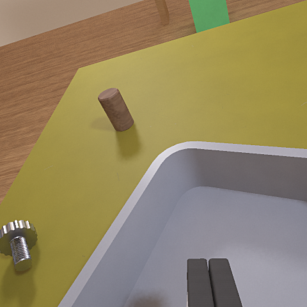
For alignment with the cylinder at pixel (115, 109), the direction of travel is left.
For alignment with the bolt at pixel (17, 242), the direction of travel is left.
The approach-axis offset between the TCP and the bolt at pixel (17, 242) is 10.8 centimeters.
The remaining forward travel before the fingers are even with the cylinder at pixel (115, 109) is 21.8 centimeters.
